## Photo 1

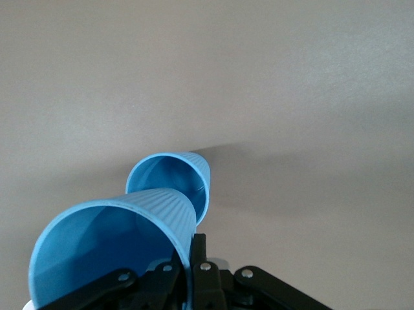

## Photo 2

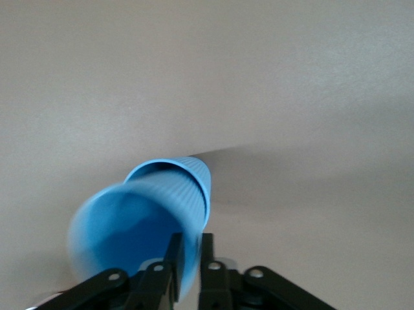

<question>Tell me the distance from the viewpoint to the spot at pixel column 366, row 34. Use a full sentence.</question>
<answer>Along the camera's viewing axis, the spot at pixel column 366, row 34 is 26.7 cm out.</answer>
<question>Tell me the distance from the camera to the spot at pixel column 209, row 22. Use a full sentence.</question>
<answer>The spot at pixel column 209, row 22 has a depth from the camera of 28.6 cm.</answer>
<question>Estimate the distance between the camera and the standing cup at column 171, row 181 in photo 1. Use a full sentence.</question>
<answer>As far as I can tell, the standing cup at column 171, row 181 in photo 1 is 32.1 cm from the camera.</answer>
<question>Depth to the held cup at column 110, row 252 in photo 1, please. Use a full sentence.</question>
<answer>The z-distance from the camera to the held cup at column 110, row 252 in photo 1 is 18.4 cm.</answer>
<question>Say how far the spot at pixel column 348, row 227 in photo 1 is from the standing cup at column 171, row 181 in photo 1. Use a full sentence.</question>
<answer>distance from the spot at pixel column 348, row 227 in photo 1 to the standing cup at column 171, row 181 in photo 1 is roughly 23.7 cm</answer>
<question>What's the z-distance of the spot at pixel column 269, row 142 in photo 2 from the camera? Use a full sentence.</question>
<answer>The spot at pixel column 269, row 142 in photo 2 is at a depth of 30.0 cm.</answer>
